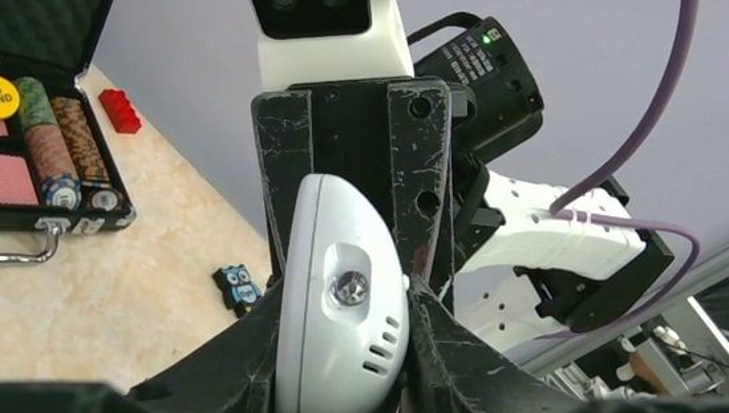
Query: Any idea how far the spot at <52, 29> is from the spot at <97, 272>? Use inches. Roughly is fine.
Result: 12 inches
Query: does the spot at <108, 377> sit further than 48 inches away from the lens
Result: nope
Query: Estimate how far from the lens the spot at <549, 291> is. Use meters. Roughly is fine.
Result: 0.52 meters
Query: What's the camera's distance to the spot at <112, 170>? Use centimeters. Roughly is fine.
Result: 67 centimeters
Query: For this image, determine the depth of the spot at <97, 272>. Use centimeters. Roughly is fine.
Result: 61 centimeters
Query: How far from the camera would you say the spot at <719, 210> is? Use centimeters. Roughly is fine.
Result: 75 centimeters
